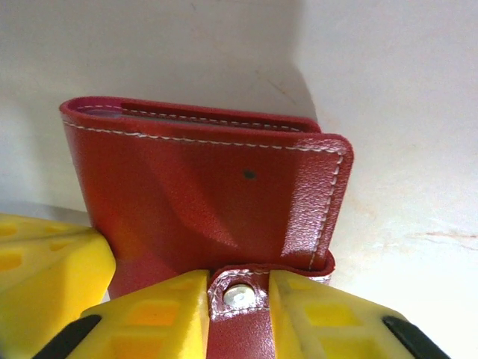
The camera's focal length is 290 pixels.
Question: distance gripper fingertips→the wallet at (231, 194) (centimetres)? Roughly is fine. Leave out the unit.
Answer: 4

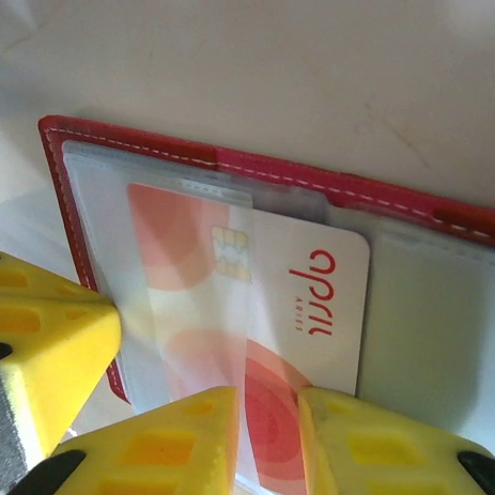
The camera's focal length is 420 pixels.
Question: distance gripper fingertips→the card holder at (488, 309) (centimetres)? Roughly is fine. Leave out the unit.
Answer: 5

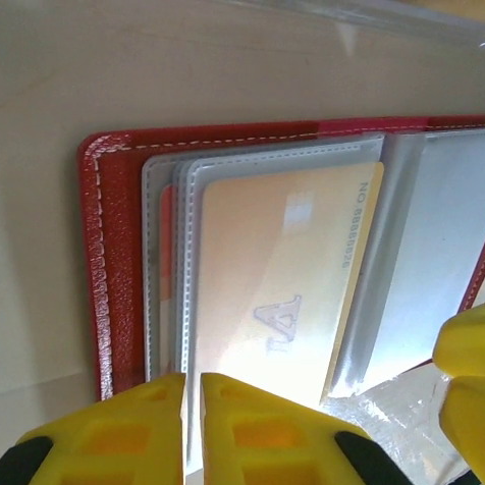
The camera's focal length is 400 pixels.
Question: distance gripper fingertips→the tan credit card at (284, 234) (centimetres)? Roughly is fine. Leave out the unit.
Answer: 4

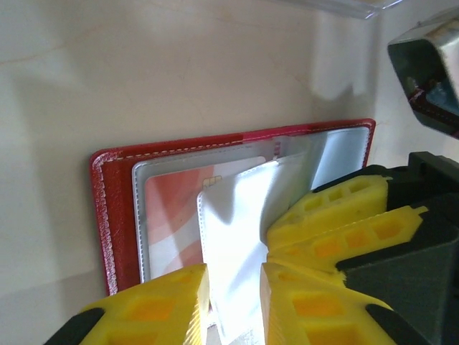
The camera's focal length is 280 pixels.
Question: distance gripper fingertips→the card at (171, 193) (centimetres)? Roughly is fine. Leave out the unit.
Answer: 4

